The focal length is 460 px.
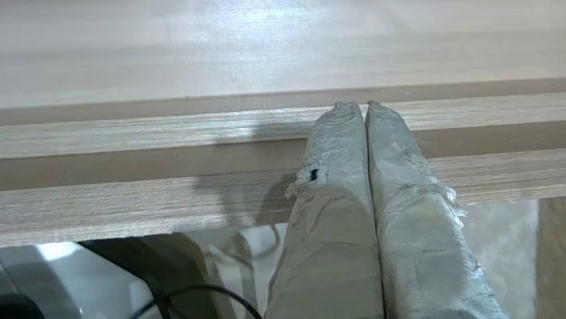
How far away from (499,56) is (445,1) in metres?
0.071

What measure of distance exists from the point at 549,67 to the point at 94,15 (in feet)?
1.262

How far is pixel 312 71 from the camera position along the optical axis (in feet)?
1.235

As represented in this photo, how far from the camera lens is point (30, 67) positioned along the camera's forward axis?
1.175 ft

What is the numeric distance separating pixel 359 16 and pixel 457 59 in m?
0.095

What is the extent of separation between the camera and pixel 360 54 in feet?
1.238

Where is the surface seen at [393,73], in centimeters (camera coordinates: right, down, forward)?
(9.3, -7.2, 38.4)

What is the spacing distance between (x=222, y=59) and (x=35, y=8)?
0.449ft

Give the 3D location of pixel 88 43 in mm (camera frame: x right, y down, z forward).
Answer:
(-145, -87, 358)

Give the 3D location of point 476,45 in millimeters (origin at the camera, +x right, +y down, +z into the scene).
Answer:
(168, -99, 386)

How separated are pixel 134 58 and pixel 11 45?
8.6cm

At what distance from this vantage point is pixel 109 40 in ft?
1.176

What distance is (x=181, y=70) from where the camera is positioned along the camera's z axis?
14.47 inches

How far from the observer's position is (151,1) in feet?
1.165

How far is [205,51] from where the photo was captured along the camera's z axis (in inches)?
14.41

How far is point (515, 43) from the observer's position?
393 millimetres

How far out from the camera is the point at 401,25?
376mm
